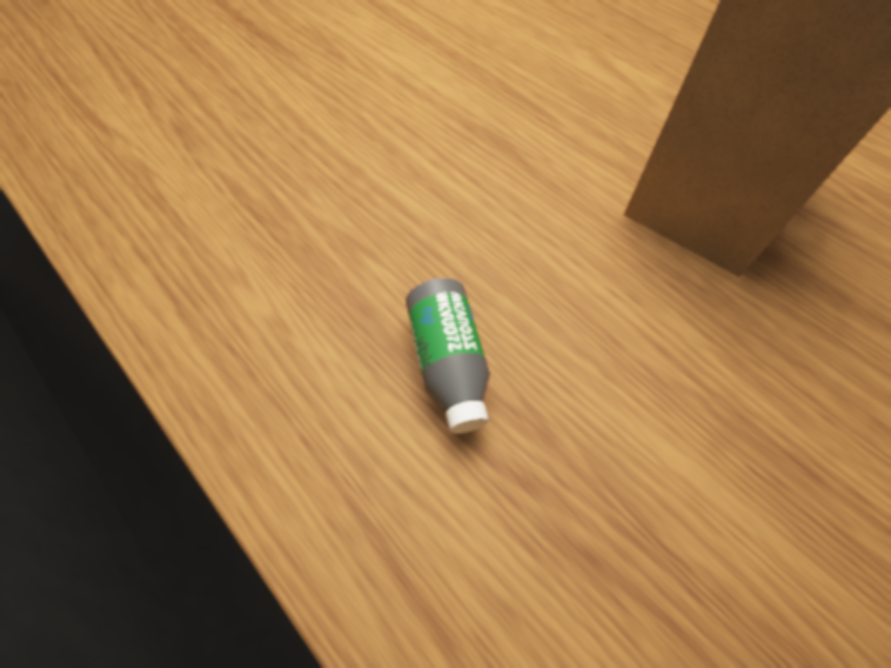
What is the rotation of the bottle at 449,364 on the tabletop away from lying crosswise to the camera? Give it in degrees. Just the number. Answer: 77
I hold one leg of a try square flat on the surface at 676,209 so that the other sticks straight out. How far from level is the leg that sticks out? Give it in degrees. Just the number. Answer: 0
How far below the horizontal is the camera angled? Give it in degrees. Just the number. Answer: 62
